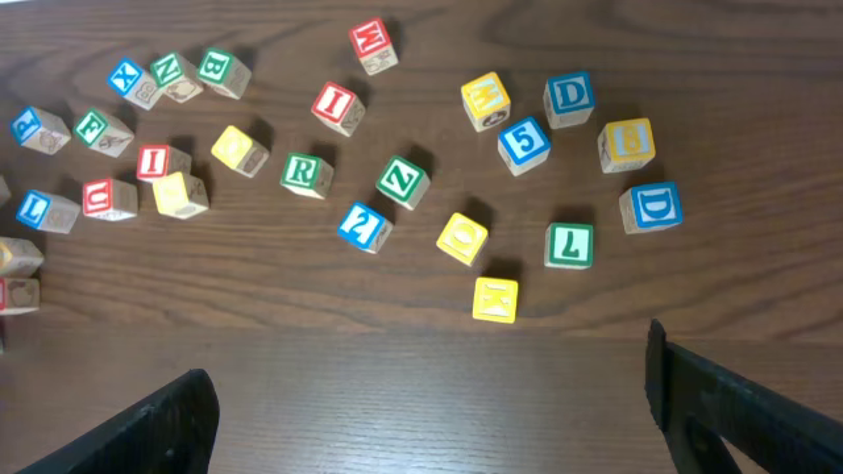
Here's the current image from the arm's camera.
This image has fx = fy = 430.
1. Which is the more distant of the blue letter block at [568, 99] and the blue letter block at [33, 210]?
blue letter block at [33, 210]
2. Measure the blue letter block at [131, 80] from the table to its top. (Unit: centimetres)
3.1
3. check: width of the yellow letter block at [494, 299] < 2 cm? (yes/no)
no
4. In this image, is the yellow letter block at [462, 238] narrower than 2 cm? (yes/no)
no
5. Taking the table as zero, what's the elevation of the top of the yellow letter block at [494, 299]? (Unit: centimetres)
3.2
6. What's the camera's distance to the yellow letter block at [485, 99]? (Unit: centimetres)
33.3
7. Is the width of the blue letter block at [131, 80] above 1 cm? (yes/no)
yes
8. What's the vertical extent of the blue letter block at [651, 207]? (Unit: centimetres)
3.0
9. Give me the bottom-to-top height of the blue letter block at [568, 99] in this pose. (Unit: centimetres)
3.2
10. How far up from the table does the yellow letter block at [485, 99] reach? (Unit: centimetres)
3.2
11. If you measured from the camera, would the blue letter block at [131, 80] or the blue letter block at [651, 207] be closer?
blue letter block at [651, 207]
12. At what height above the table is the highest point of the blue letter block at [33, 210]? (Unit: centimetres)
3.0
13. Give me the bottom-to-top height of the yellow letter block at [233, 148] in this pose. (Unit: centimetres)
3.2
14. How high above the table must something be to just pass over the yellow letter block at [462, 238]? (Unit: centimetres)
3.3
